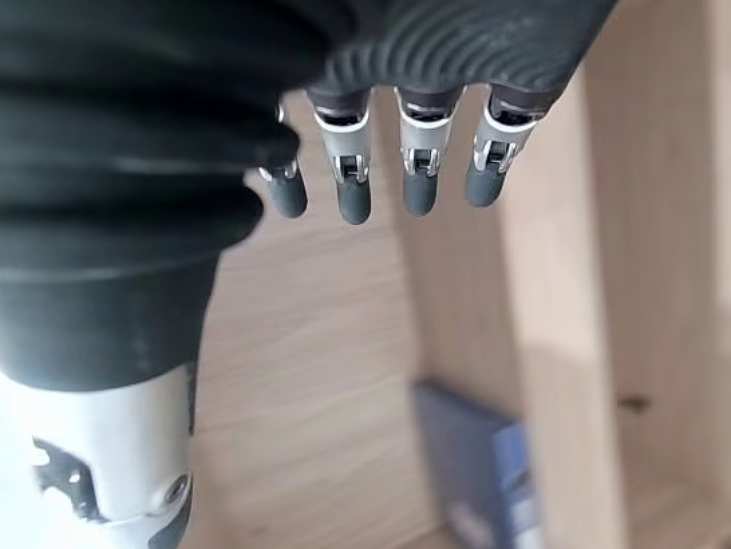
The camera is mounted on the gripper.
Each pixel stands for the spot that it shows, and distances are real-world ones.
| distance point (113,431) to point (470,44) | 8.9 cm |
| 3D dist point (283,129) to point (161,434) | 5.4 cm |
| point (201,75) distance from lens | 4.9 cm |
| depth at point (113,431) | 6.2 cm |
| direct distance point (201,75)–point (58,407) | 4.9 cm |
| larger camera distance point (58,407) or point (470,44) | point (470,44) |
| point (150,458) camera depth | 6.7 cm |
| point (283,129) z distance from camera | 6.8 cm |
